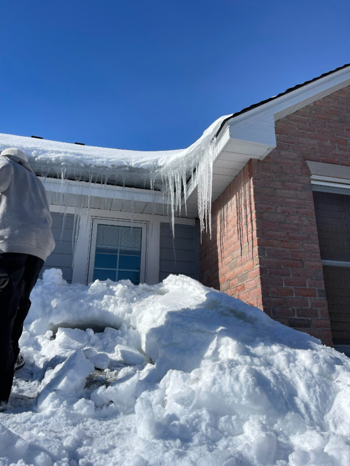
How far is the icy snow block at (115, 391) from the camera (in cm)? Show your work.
Opposite edges: (90, 399), (139, 380)
Actual size ≈ 28.8 cm
Size in the image = √((139 - 90)² + (399 - 380)²) = 53 px
Focal length ≈ 320 px
Distance from the camera = focal length · actual size / size in the image = 320 · 28.8 / 53 = 173.9 cm
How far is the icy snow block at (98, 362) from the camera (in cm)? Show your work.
Opposite edges: (89, 359), (109, 359)
Actual size ≈ 14.2 cm
Size in the image = 109 - 89 = 20 px
Distance from the camera = focal length · actual size / size in the image = 320 · 14.2 / 20 = 227.2 cm
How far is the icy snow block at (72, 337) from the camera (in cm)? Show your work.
Opposite edges: (55, 337), (87, 341)
Actual size ≈ 27.8 cm
Size in the image = √((87 - 55)² + (341 - 337)²) = 32 px
Distance from the camera = focal length · actual size / size in the image = 320 · 27.8 / 32 = 278.0 cm
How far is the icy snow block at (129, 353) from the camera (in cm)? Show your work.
Opposite edges: (114, 349), (145, 361)
Actual size ≈ 24.8 cm
Size in the image = √((145 - 114)² + (361 - 349)²) = 33 px
Distance from the camera = focal length · actual size / size in the image = 320 · 24.8 / 33 = 240.5 cm
